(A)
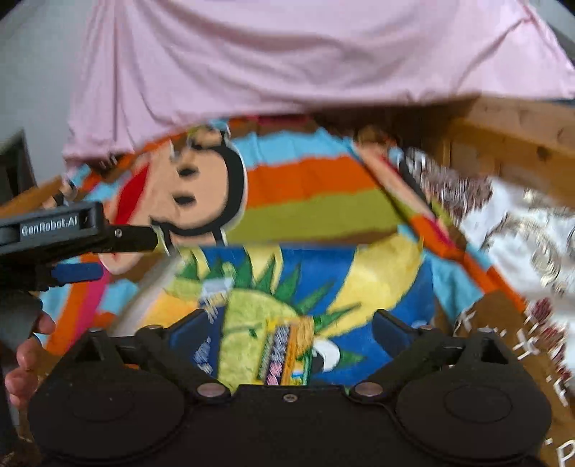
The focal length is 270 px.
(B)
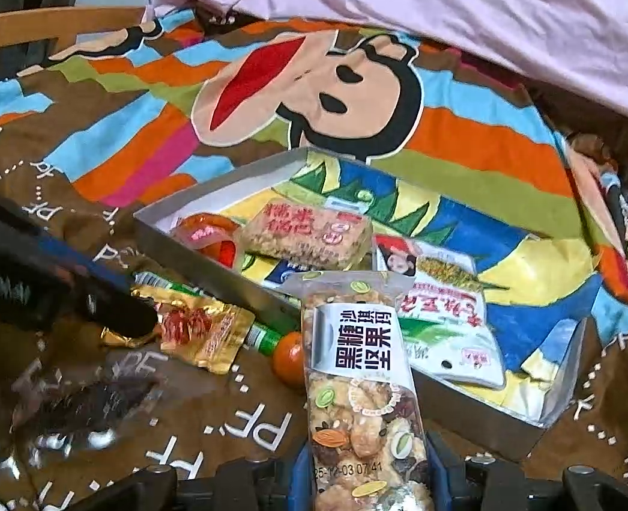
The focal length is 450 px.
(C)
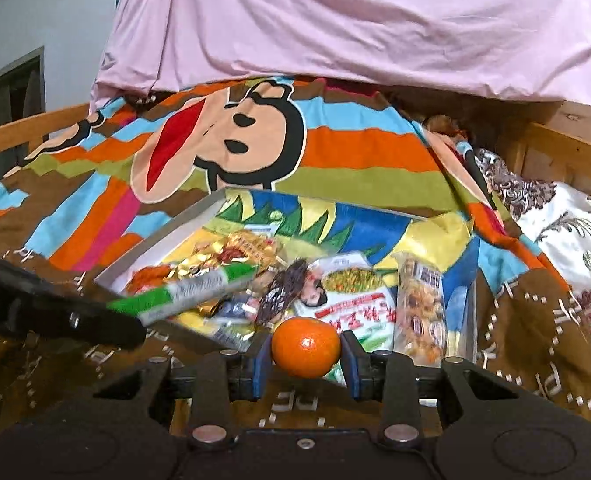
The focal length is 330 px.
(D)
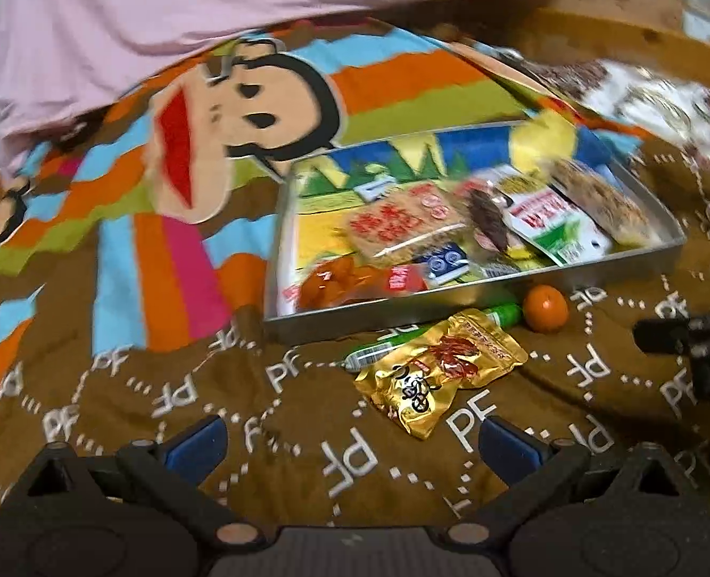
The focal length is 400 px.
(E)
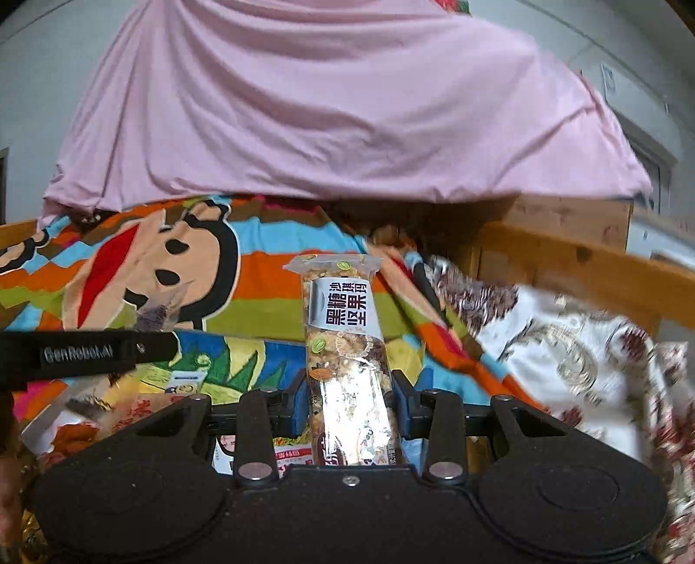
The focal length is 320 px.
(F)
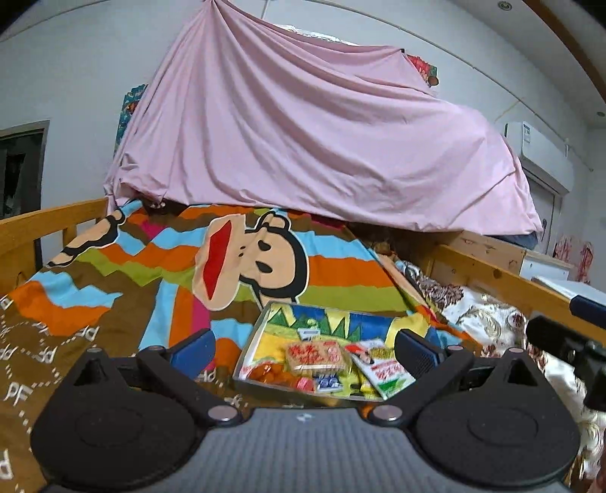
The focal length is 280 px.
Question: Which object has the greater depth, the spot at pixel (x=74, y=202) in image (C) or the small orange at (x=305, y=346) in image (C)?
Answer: the spot at pixel (x=74, y=202) in image (C)

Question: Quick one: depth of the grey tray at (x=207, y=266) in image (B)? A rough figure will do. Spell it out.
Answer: three hundred twenty-one millimetres

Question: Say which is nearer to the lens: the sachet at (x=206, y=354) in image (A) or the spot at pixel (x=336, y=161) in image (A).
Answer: the sachet at (x=206, y=354) in image (A)

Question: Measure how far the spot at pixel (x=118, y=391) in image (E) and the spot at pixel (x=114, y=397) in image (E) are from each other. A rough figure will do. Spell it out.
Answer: twelve millimetres

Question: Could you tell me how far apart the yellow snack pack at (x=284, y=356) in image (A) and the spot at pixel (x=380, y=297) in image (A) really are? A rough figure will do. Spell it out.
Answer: one hundred twenty-four millimetres

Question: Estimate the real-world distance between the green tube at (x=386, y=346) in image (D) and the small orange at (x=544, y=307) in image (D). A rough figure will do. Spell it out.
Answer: one hundred thirteen millimetres

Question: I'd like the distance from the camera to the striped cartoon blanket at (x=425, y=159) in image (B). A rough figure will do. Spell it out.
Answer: five hundred sixty-five millimetres

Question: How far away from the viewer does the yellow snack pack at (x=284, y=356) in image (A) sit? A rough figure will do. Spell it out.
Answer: two hundred forty millimetres

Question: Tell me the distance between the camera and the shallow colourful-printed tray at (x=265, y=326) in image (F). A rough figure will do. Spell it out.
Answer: five hundred fifty-eight millimetres

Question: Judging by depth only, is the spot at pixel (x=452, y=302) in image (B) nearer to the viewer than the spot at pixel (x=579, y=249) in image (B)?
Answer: yes

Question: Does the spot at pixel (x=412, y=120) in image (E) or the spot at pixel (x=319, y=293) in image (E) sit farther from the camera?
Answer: the spot at pixel (x=412, y=120) in image (E)

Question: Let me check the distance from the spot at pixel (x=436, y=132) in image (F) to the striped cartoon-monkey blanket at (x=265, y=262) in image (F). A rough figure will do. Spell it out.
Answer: six hundred ninety-seven millimetres

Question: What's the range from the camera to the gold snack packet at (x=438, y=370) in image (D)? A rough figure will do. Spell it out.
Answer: two hundred thirty-six millimetres

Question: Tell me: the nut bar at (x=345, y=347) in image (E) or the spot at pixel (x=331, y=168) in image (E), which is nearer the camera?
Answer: the nut bar at (x=345, y=347) in image (E)

